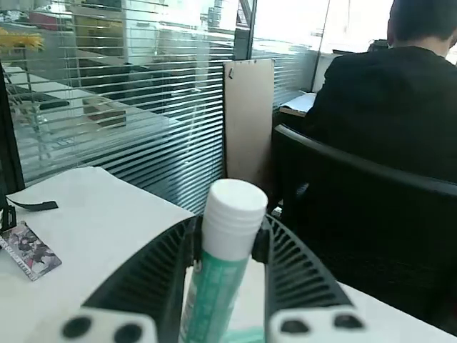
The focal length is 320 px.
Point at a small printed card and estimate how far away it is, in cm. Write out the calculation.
Location: (28, 250)
Edges: (9, 229), (47, 272)
Span in the image = √((47 - 9)² + (272 - 229)²) = 57 px
Actual span ≈ 9.7 cm
Depth = focal length · actual span / span in the image = 320 · 9.7 / 57 = 54.5 cm
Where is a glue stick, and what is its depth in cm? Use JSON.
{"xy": [218, 286], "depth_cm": 12.2}
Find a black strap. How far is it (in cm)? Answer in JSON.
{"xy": [32, 206], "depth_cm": 64.8}
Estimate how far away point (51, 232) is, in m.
0.600
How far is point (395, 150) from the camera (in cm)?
67.4
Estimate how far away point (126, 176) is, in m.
1.040
